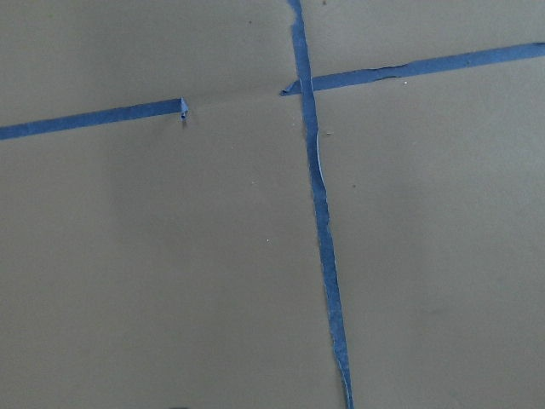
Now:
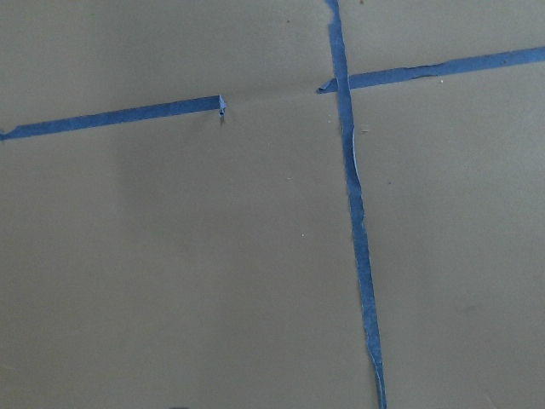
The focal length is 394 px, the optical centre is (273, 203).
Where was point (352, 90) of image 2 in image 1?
[315, 92]
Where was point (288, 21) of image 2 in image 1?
[250, 22]
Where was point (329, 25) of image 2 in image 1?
[291, 27]
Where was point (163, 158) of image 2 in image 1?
[124, 163]
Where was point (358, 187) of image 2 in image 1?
[322, 190]
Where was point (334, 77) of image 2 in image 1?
[297, 79]
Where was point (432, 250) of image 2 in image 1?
[397, 253]
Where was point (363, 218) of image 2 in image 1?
[328, 222]
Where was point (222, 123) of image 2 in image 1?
[184, 126]
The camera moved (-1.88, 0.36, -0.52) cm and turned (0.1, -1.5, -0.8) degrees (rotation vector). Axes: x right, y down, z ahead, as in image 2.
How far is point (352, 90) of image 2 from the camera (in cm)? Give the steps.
Same point in image 1: (315, 92)
Lens distortion: small
Without the rotation = (315, 92) rotated by (-0.1, 1.5, 0.8) degrees = (327, 93)
Parallax in x = 327 - 352 = -25 px
Pixels from centre = 327 - 273 = 54 px
Depth = (focal length * move right - pixels from centre * move ahead) / parallax = (394 * (-1.88) - 54 * (-0.52)) / (-25) = (-740.72 - (-28.08)) / (-25) = -712.64 / (-25) = 28.5 cm
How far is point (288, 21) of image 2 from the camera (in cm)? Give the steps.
Same point in image 1: (250, 22)
Lens distortion: small
Without the rotation = (250, 22) rotated by (-0.1, 1.5, 0.8) degrees = (263, 23)
Parallax in x = 263 - 288 = -25 px
Pixels from centre = 263 - 273 = -10 px
Depth = (focal length * move right - pixels from centre * move ahead) / parallax = (394 * (-1.88) - (-10) * (-0.52)) / (-25) = (-740.72 - 5.2) / (-25) = -745.92 / (-25) = 29.8 cm
